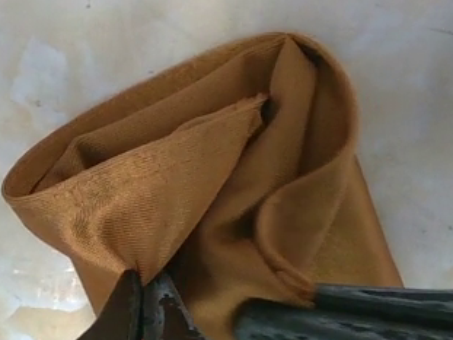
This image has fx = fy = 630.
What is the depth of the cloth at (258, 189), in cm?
14.9
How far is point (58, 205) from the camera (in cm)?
14.1
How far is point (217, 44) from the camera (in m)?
0.164
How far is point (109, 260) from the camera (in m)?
0.142
